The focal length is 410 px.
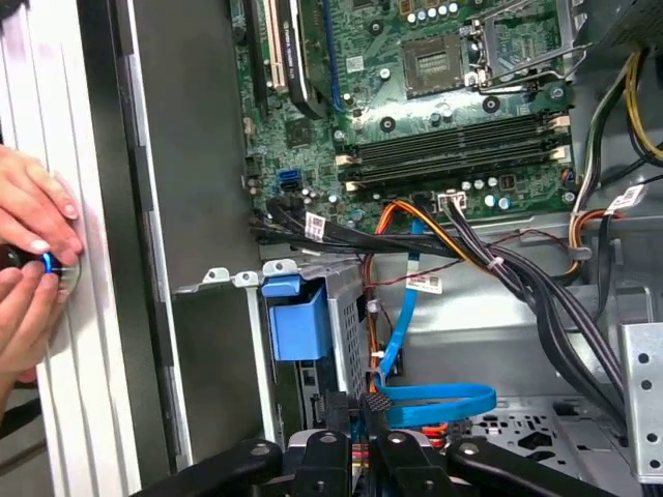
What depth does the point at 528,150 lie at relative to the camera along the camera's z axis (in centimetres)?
28.6

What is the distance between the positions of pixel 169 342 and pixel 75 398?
32.8 centimetres

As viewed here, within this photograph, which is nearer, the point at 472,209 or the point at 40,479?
the point at 472,209

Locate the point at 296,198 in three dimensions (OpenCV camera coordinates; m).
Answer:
(-0.025, -0.043, 0.321)

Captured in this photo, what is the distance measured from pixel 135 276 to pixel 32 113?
366 millimetres

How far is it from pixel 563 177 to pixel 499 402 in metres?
0.176

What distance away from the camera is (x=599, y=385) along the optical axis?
19.0cm

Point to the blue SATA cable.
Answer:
(435, 398)

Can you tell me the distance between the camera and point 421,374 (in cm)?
33.8

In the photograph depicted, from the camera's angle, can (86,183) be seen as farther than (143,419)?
Yes

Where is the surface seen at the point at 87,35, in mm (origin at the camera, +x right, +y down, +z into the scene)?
(-117, -105, 197)

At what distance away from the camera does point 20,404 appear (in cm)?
86.5

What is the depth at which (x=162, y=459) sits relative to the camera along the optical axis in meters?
0.199

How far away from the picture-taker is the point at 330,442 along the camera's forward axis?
111 millimetres

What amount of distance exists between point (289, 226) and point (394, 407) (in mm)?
148

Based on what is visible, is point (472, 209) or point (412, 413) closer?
point (412, 413)

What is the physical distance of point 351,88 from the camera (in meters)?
0.324

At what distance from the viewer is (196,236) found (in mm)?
254
